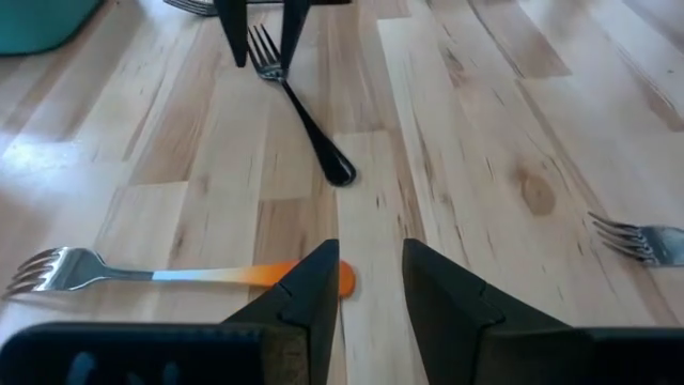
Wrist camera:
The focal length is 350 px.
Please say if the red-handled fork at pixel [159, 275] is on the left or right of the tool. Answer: left
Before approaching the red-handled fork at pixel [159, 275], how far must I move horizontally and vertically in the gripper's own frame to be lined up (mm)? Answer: left 101 mm, down 39 mm
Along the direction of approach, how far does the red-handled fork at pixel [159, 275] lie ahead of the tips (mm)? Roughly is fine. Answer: 49 mm
